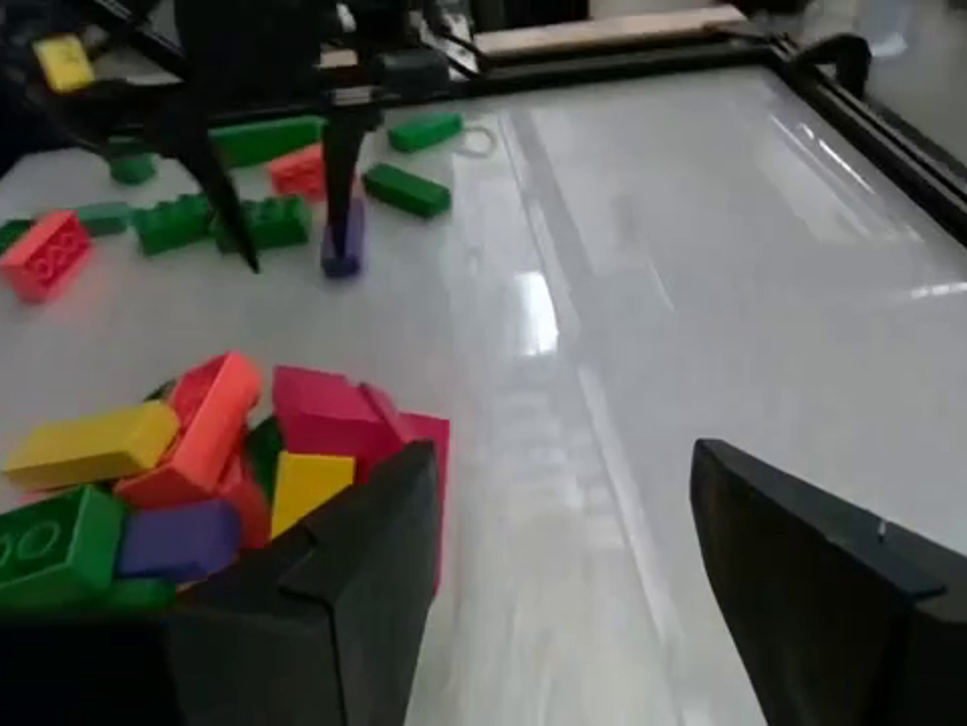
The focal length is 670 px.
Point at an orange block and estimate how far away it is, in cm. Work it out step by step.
Location: (212, 396)
Endpoints: (156, 507), (243, 355)
Size in pixels = sqrt((243 - 156)^2 + (507 - 355)^2) = 175 px
Real size: about 7.2 cm
Depth = focal length * real size / size in pixels = 670 * 7.2 / 175 = 27.6 cm
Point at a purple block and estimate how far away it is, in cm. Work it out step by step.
Location: (182, 537)
Endpoints: (118, 552), (238, 535)
Size in pixels = sqrt((238 - 118)^2 + (552 - 535)^2) = 121 px
Real size: about 4.2 cm
Depth = focal length * real size / size in pixels = 670 * 4.2 / 121 = 23.3 cm
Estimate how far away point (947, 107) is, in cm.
229.2
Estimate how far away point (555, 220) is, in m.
0.47
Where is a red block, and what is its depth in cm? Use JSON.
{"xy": [39, 265], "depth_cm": 44.4}
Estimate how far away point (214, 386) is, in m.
0.27
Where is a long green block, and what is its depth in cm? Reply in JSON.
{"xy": [29, 557], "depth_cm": 21.2}
